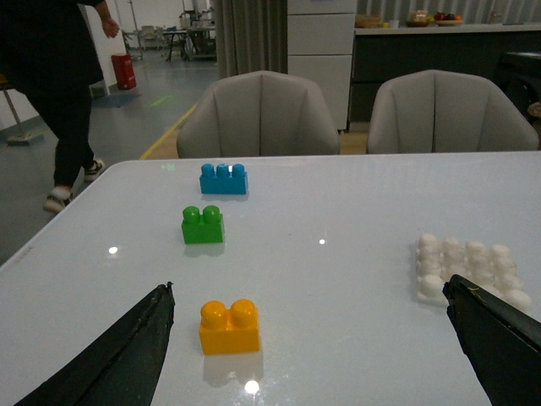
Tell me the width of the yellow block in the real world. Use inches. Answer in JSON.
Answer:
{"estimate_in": 2.5}
